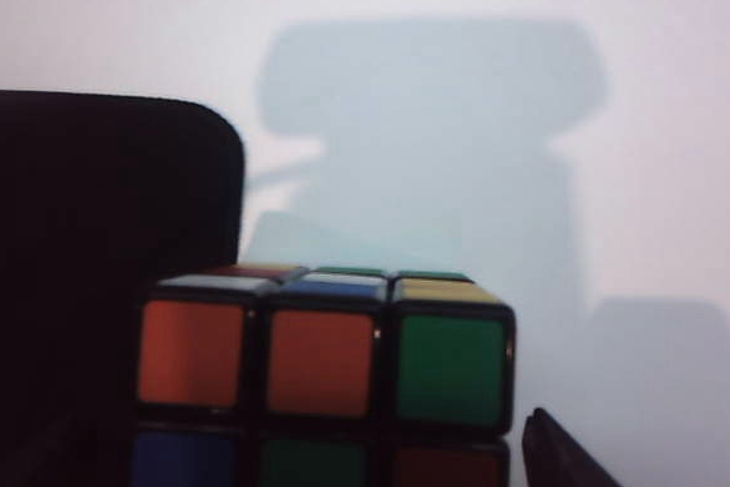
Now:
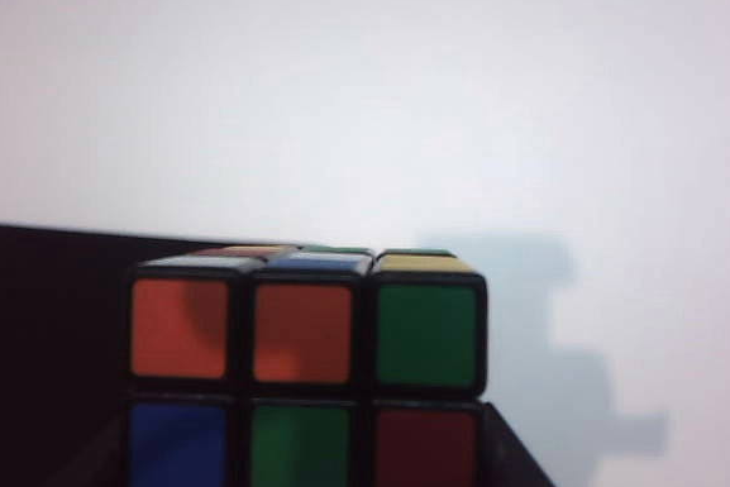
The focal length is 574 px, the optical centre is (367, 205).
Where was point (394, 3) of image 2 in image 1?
out of view
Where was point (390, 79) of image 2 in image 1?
out of view
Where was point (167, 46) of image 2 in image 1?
out of view
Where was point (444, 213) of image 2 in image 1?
[453, 16]
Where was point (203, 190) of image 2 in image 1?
out of view
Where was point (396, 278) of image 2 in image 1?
on the gripper
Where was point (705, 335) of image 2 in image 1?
out of view
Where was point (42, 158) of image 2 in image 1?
out of view
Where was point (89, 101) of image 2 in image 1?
out of view
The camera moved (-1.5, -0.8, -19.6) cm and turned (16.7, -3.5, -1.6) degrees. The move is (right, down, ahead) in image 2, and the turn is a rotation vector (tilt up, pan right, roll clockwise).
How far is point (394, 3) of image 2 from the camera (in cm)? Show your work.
Same point in image 1: out of view, so can't triangulate
Estimated depth ≈ 38.8 cm
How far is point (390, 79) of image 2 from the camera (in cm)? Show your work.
Same point in image 1: out of view, so can't triangulate
Estimated depth ≈ 37.3 cm
